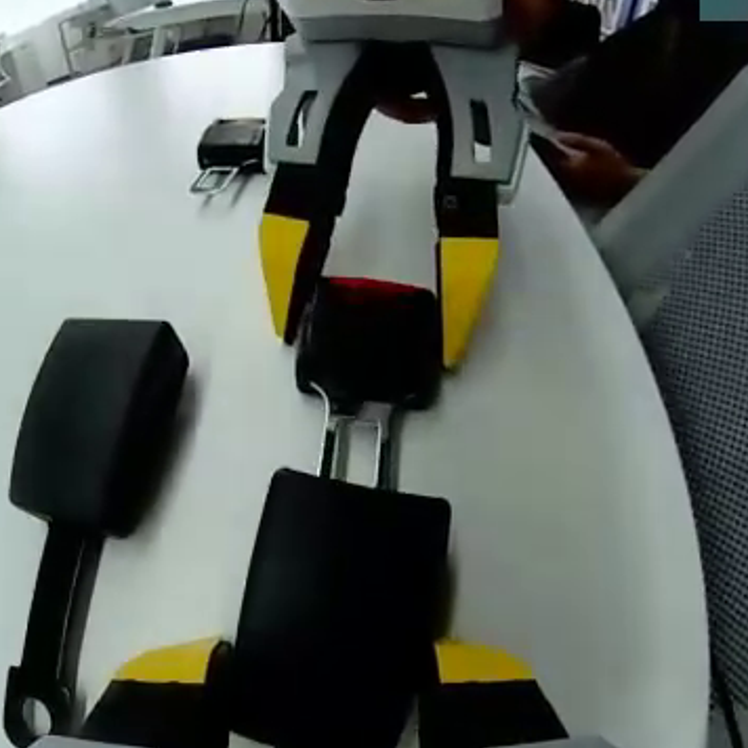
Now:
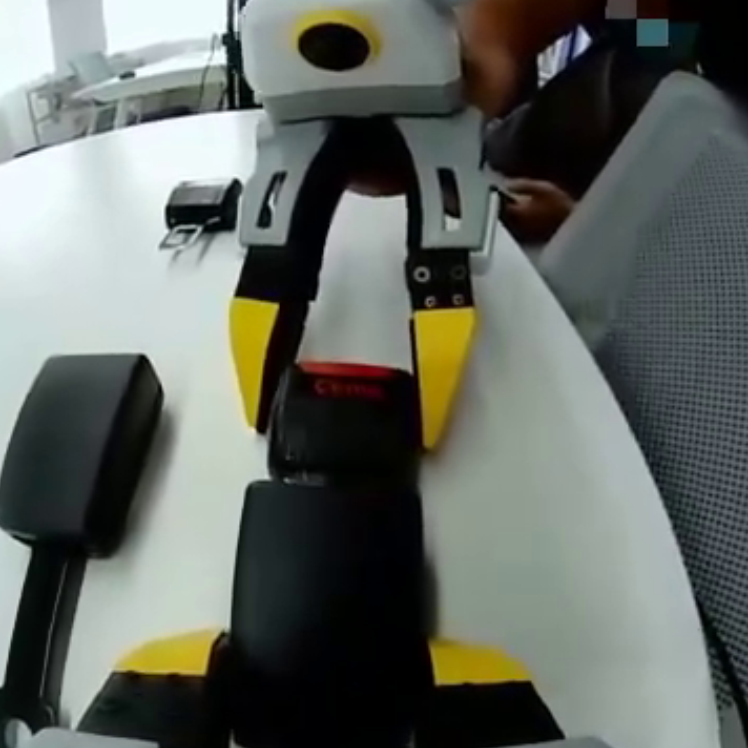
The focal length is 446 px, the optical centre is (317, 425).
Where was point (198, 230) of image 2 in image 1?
[233, 172]
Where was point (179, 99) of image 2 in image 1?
[219, 27]
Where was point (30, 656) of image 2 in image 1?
[47, 637]
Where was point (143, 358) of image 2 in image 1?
[166, 325]
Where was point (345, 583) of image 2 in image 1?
[370, 599]
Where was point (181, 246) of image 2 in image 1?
[214, 190]
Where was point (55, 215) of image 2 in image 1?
[82, 151]
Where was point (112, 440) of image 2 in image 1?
[131, 416]
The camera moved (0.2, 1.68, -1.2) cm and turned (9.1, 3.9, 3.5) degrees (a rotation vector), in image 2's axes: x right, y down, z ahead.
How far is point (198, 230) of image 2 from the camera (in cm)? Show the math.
In image 1: (233, 172)
Lens distortion: too large to triangulate
Depth by eye ≈ 26.2 cm
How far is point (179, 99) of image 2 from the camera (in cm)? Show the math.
In image 1: (219, 27)
Lens distortion: too large to triangulate
Depth by eye ≈ 186.5 cm
